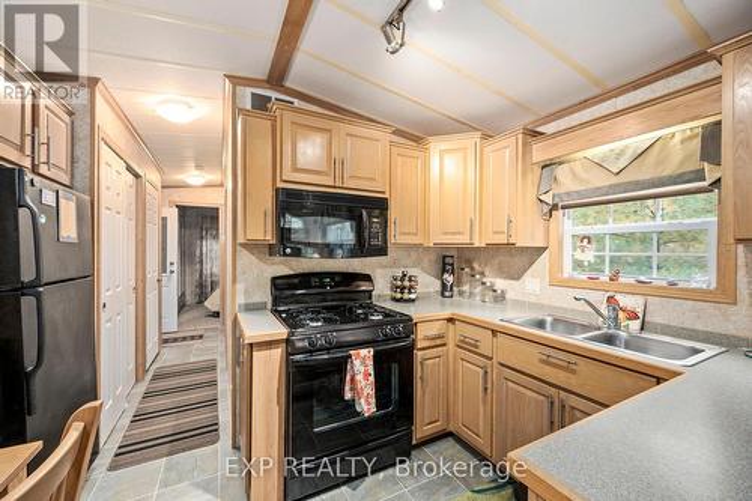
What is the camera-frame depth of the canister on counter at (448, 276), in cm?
293.2
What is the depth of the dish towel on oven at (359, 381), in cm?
179.1
